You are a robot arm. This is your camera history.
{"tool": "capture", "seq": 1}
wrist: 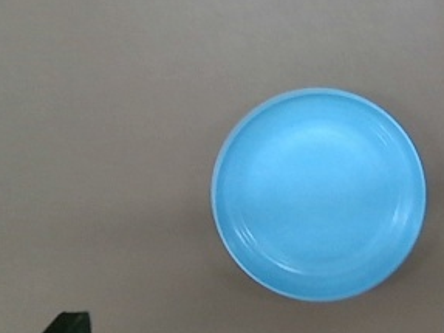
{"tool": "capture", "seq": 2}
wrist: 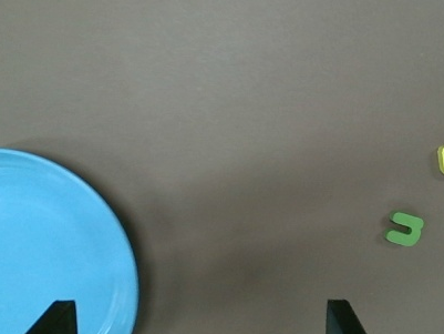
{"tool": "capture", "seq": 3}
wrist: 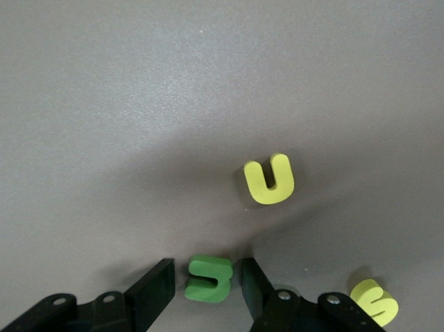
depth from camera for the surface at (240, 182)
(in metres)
0.143 metres
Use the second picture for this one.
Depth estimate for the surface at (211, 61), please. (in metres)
0.308 metres
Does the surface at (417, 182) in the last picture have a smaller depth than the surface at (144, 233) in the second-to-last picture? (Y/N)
Y
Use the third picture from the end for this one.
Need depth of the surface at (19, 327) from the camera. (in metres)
0.639 metres
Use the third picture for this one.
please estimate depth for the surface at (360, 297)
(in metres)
0.148 metres
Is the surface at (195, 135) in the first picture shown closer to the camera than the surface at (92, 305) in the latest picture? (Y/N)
N
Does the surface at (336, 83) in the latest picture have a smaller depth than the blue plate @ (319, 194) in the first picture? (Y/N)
Y
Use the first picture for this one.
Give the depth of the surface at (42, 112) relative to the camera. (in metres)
0.604 metres
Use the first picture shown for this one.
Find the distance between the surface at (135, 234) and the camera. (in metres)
0.610 metres
